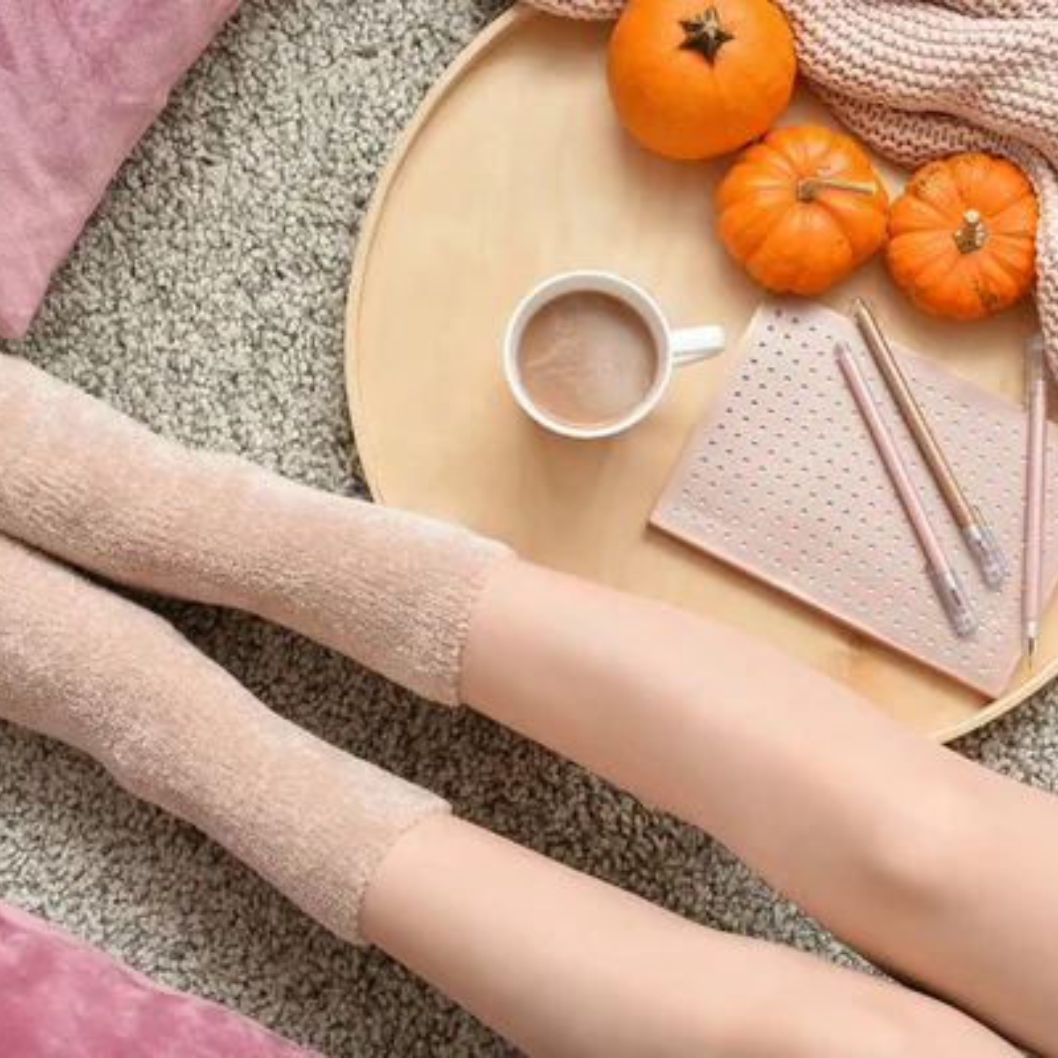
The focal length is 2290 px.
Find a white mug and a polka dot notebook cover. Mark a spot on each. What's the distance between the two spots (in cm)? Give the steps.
White mug: pixel (651, 318), depth: about 106.6 cm
Polka dot notebook cover: pixel (842, 493), depth: about 111.1 cm
Gap across the image: about 12.5 cm
Depth gap = 111.1 - 106.6 = 4.5 cm
Total distance = sqrt(gap across the image^2 + depth gap^2) = sqrt(12.5^2 + 4.5^2) = 13.3 cm
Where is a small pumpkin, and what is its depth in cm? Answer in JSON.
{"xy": [802, 207], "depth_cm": 107.5}
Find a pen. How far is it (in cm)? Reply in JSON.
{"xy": [1035, 488], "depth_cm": 110.4}
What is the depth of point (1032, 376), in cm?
110.8
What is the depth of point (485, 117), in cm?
111.6
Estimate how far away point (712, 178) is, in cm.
111.6
